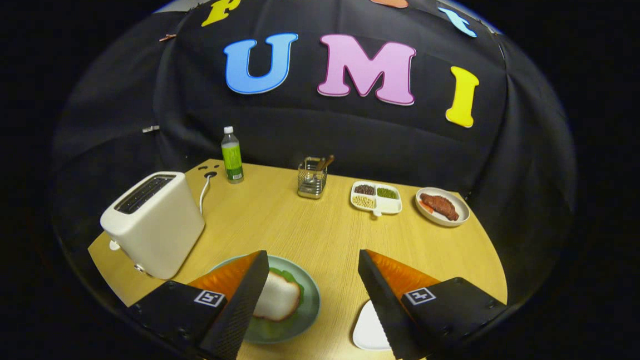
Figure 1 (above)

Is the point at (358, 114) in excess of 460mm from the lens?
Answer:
Yes
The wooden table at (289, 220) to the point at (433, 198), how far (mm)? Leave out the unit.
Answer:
451
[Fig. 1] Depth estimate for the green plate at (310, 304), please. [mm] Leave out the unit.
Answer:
220
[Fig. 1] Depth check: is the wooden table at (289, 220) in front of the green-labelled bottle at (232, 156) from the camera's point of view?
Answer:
Yes
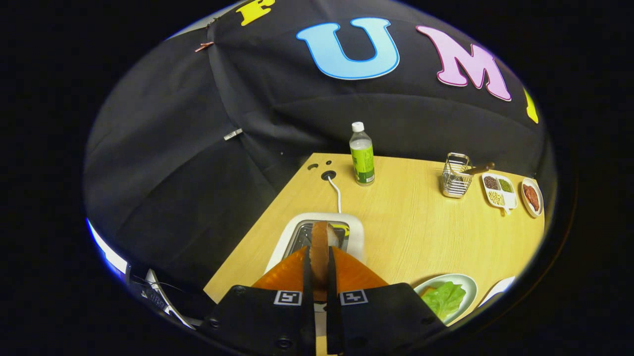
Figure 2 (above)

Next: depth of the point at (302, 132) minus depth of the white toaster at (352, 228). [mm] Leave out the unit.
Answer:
491
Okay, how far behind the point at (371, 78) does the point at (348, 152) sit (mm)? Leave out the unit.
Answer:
292
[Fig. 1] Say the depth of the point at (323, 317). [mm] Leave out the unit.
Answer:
209
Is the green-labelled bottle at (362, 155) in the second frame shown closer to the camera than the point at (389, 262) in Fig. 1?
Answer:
No
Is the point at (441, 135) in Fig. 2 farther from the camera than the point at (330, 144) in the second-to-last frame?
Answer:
No
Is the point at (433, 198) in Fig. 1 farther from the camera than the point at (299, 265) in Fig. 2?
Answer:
Yes
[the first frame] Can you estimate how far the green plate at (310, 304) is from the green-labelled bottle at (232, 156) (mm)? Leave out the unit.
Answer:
532
